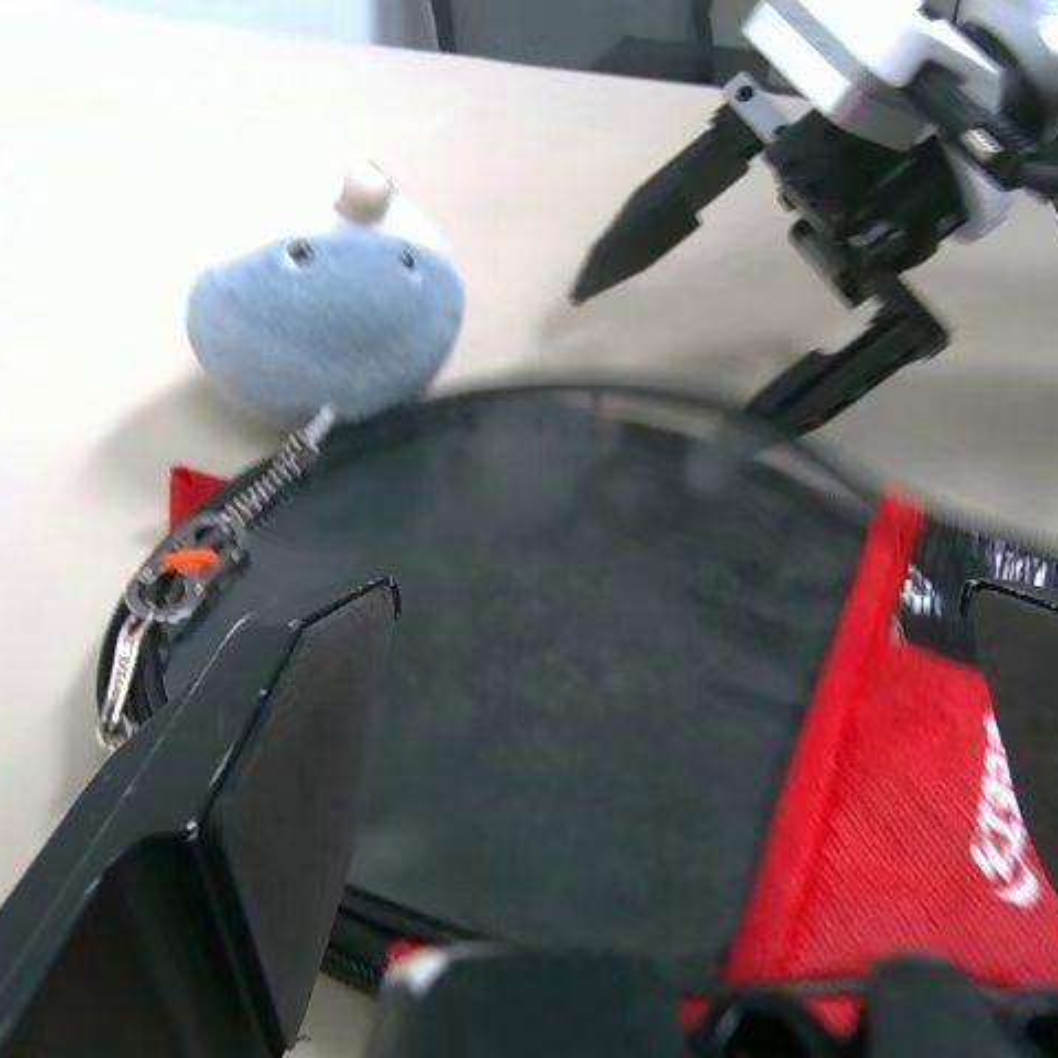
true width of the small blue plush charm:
5.5 cm
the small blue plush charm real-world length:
7.8 cm
